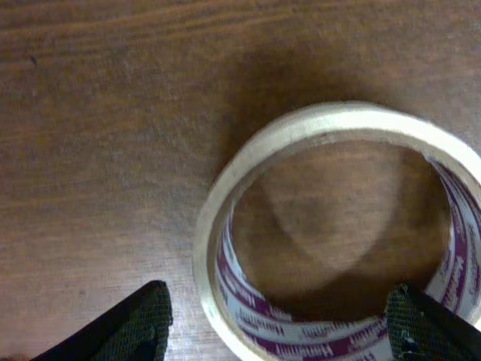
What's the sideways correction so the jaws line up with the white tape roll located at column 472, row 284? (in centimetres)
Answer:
right 5.7 cm
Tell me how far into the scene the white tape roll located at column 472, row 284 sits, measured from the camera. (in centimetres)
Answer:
roughly 9.5 cm
